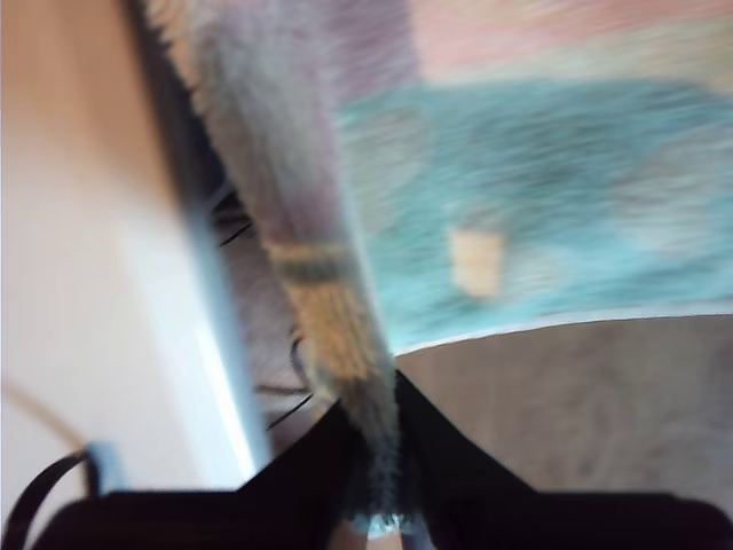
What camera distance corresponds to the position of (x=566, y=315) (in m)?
0.161

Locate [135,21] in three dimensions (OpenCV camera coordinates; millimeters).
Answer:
(-66, -71, 144)

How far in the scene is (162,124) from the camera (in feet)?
0.511

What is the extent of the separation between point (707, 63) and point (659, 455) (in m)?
0.130

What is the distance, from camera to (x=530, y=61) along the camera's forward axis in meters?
0.134

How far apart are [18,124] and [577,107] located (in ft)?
0.535

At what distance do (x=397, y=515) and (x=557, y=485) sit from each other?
0.380 ft

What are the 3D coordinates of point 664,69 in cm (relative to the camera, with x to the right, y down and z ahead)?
(7.5, -5.4, 13.5)

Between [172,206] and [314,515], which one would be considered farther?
[172,206]

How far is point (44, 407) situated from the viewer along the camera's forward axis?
20.4 centimetres

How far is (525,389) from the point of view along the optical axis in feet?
0.586

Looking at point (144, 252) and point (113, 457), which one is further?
point (113, 457)

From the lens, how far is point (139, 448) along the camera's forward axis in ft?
0.688

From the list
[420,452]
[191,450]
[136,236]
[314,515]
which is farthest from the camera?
[191,450]

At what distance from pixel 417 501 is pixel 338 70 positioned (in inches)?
4.12

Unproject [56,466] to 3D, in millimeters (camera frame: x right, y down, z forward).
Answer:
(-134, 80, 220)

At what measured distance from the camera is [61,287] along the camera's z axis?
0.594ft

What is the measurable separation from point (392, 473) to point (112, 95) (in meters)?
0.132

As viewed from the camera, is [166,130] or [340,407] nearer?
[340,407]

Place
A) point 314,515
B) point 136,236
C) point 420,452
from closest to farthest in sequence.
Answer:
point 314,515 < point 420,452 < point 136,236

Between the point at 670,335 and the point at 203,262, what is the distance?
0.501 ft

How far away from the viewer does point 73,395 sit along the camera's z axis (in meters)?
0.201

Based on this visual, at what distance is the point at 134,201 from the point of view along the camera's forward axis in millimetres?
166
